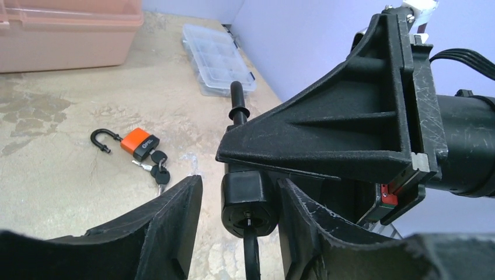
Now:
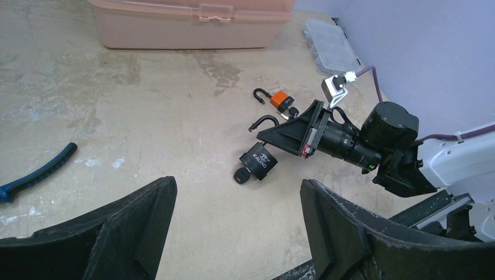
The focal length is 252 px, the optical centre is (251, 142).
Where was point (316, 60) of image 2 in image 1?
[198, 77]
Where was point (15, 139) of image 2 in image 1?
out of view
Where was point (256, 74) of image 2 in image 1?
[100, 107]
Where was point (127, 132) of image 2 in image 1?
out of view
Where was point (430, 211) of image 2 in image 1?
hidden
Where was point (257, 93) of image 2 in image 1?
[97, 136]
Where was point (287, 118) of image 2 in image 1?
[150, 168]
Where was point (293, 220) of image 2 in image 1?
out of view
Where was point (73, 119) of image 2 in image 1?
out of view
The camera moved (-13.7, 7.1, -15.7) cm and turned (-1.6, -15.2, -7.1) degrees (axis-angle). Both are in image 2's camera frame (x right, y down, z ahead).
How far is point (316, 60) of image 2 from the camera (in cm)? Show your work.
In image 1: (198, 77)
Lens distortion: small
Corrected for the turn = (198, 77) rotated by (1.6, 15.2, 7.1) degrees = (274, 69)
Parallax in x = 274 - 316 = -42 px
Pixels from centre = 274 - 251 = 23 px
Depth = (focal length * move right - pixels from centre * move ahead) / parallax = (252 * (-13.7) - 23 * (-15.7)) / (-42) = (-3452.4 - (-361.1)) / (-42) = -3091.3 / (-42) = 73.6 cm
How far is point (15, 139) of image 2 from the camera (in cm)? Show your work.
In image 1: out of view, so can't triangulate
Depth ≈ 35.8 cm
